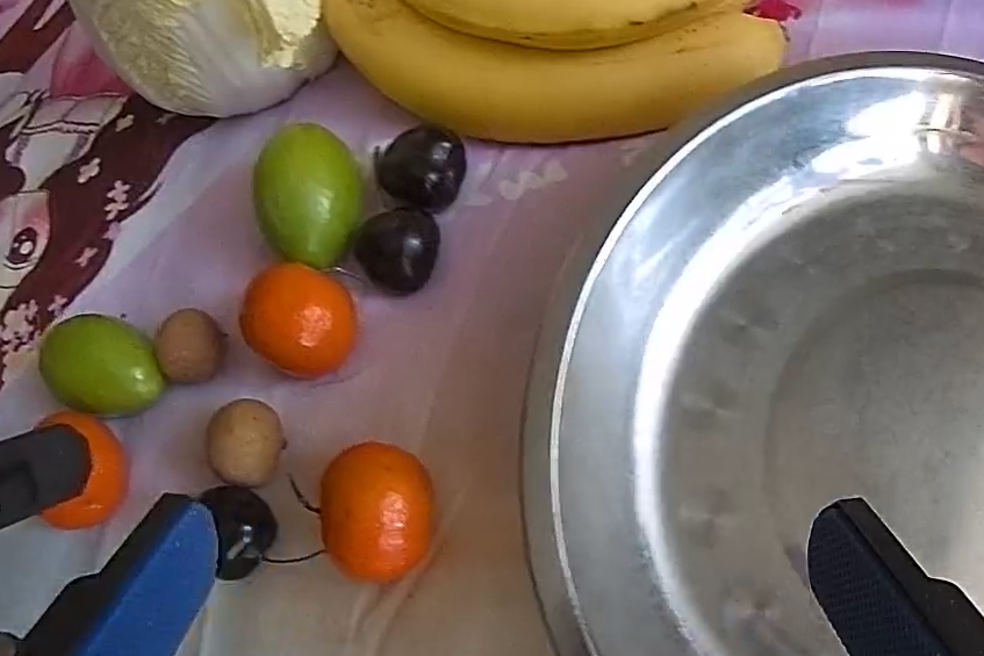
[request] Pushed sideways the long way to the frame's border, which border does the steel bowl at [903, 281] hit, left or right?
[reply] Left.
[request] If a spotlight crossed the photo starting at the left edge, would it light the steel bowl at [903, 281] after or before lighting the centre?
[reply] After.
